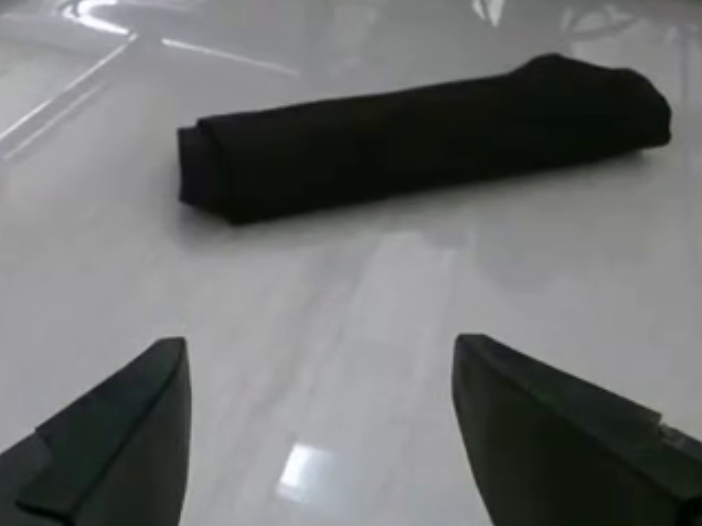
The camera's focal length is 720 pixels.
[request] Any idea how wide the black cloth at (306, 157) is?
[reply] About 1.9 in.
